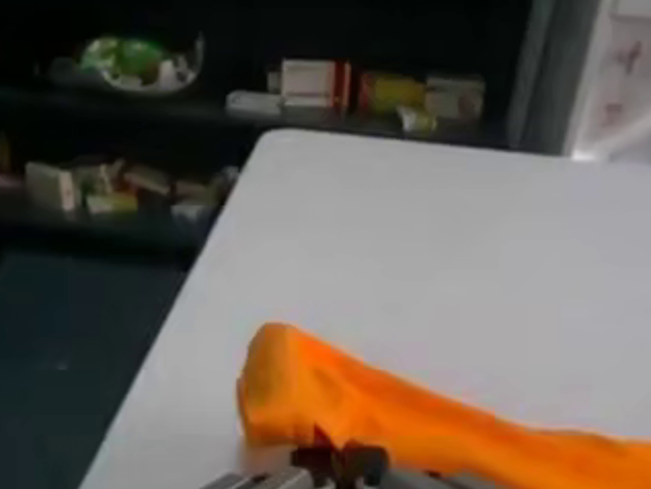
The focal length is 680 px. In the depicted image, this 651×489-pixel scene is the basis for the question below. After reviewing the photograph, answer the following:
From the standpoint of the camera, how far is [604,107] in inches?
60.35

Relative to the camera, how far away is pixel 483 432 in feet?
0.91

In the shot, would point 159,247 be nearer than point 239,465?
No

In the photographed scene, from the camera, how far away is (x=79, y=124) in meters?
2.01

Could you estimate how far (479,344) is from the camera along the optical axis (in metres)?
0.37

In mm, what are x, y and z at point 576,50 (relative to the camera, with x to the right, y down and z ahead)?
(541, -418, 1509)

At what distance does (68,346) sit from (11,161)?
77.0 centimetres

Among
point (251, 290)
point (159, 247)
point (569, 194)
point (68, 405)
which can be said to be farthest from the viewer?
point (159, 247)

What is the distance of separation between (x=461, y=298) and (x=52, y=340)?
4.709ft

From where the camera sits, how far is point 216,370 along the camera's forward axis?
32.9 cm

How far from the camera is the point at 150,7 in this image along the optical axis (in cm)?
183.5

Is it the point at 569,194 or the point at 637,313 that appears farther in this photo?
the point at 569,194

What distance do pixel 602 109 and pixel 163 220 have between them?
1195 millimetres

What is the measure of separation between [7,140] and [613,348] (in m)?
2.07

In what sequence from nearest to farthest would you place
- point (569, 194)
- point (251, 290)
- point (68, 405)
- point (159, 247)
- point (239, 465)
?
point (239, 465) < point (251, 290) < point (569, 194) < point (68, 405) < point (159, 247)

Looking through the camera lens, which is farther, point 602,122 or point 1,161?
point 1,161

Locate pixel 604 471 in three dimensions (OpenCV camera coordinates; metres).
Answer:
(0.115, 0.093, 0.274)

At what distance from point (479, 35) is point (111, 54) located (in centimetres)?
93.1

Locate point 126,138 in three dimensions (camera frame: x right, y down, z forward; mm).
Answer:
(-598, -314, 2025)

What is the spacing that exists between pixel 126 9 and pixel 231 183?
54.3 centimetres

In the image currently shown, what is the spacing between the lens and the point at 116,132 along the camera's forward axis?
2.02 meters

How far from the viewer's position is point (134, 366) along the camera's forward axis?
1546 millimetres

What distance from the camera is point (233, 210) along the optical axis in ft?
1.59
